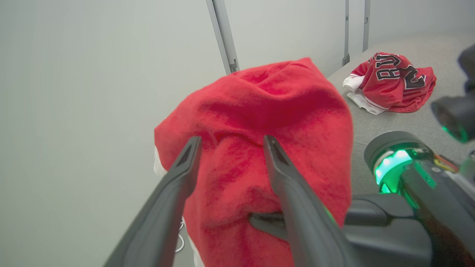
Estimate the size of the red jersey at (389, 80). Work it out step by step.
Actual size ≈ 13.2 cm
Edge pixels: (376, 115), (400, 55)
Apparent size = √((400 - 376)² + (115 - 55)²) = 65 px
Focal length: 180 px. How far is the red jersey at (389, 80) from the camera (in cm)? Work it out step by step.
Distance from the camera = focal length · actual size / apparent size = 180 · 13.2 / 65 = 36.6 cm
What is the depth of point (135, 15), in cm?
46.7
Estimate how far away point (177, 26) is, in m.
0.548
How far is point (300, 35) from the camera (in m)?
0.975
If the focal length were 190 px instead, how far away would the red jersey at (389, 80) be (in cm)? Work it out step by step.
Distance from the camera = focal length · actual size / apparent size = 190 · 13.2 / 65 = 38.6 cm
